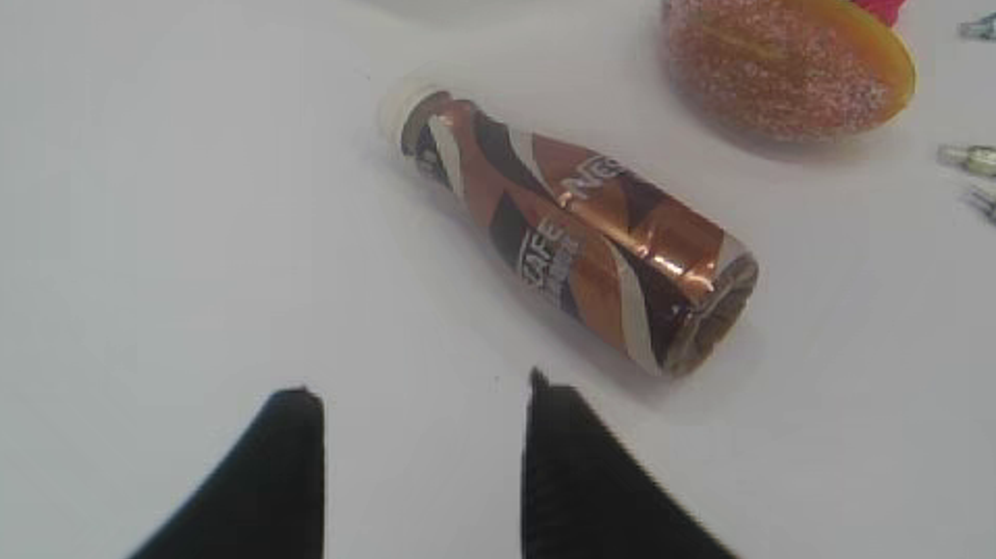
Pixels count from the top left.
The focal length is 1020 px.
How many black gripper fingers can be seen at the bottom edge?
Two
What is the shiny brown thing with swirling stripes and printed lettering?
A Nescafe drink bottle
What is the current distance between the fingertips and the spot at (782, 44)? (in inches)
13.7 inches away.
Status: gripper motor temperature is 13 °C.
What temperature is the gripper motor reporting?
13 °C
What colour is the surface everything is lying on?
The surface is a pale greyish white.
